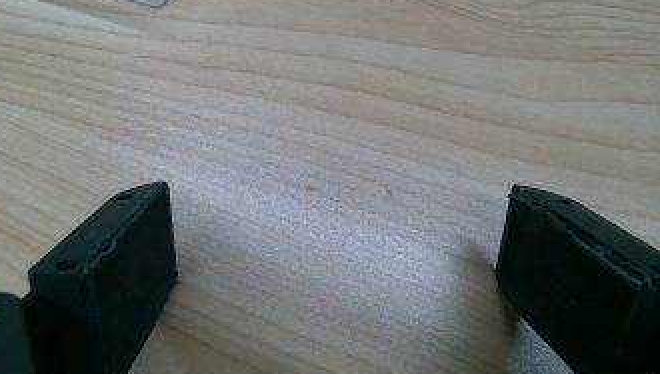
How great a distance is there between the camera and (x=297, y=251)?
0.105m

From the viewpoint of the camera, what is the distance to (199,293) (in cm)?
9.8

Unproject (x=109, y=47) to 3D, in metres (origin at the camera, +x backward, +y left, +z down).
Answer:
(-0.132, 0.069, -0.044)

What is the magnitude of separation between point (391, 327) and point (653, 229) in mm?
73

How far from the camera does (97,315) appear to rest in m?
0.059

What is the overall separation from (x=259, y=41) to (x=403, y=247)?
79mm

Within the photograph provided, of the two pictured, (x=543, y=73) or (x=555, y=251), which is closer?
(x=555, y=251)

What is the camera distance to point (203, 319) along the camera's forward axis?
0.314ft

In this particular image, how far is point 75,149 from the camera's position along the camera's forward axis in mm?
114

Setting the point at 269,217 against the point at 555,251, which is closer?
the point at 555,251

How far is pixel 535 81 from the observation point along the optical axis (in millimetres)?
136

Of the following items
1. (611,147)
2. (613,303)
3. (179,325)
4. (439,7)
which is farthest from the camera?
(439,7)

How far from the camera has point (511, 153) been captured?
0.123m

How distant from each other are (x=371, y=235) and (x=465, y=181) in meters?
0.030

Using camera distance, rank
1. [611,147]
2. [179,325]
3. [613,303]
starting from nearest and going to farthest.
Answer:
[613,303]
[179,325]
[611,147]

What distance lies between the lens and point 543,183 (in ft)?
0.390

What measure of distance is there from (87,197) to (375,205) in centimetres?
7.4

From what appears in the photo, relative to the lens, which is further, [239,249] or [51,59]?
[51,59]

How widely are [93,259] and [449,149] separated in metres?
0.093

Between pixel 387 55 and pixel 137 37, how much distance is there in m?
0.079

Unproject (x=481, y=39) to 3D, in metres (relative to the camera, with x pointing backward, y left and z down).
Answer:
(-0.143, -0.048, -0.047)

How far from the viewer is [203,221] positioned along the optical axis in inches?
4.21

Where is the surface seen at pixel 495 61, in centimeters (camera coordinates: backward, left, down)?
(-13.9, -5.1, -3.9)
